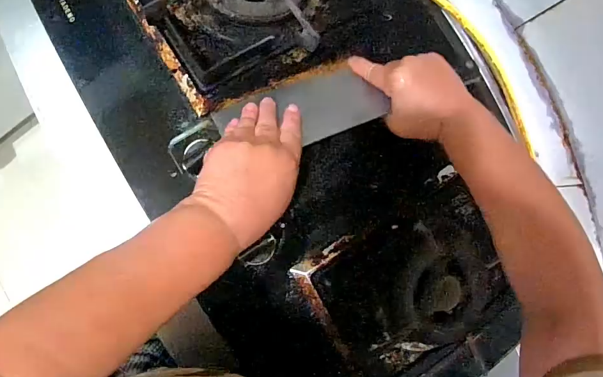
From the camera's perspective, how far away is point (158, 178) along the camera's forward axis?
394 millimetres

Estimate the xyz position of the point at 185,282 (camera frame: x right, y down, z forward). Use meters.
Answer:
(-0.082, 0.067, 0.268)

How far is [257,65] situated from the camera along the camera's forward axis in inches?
16.35

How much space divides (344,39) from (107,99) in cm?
28.1

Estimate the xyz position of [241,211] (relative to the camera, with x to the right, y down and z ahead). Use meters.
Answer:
(-0.046, 0.018, 0.305)

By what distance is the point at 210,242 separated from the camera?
11.23 inches

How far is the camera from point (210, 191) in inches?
11.96

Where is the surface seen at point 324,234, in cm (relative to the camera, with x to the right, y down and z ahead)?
(2.5, 4.9, 41.9)

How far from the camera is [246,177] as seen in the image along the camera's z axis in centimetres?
30.7

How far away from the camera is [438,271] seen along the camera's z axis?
426mm

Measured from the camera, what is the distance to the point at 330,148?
44.0 cm

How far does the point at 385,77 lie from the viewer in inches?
15.15

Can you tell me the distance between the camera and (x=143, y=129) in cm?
39.3
